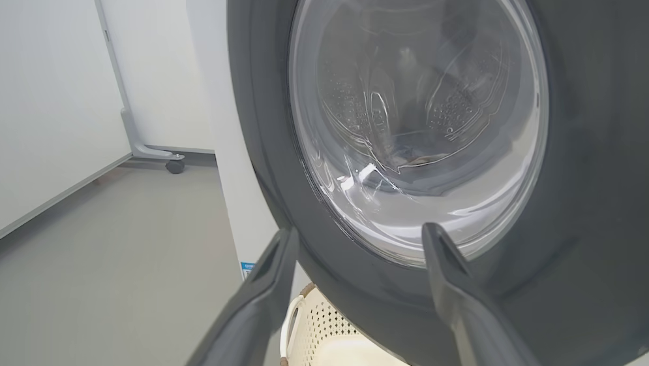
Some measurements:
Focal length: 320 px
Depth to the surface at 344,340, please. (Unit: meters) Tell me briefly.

Close to 0.59 meters.

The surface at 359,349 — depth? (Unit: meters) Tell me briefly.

I'd say 0.57 meters.

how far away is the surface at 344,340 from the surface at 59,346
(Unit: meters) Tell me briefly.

Approximately 0.46 meters.

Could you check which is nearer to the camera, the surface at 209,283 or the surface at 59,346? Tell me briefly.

The surface at 59,346 is closest.

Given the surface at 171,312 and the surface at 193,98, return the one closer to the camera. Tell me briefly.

The surface at 171,312 is in front.

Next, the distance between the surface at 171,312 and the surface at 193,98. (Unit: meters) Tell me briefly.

Around 0.78 meters, point to point.

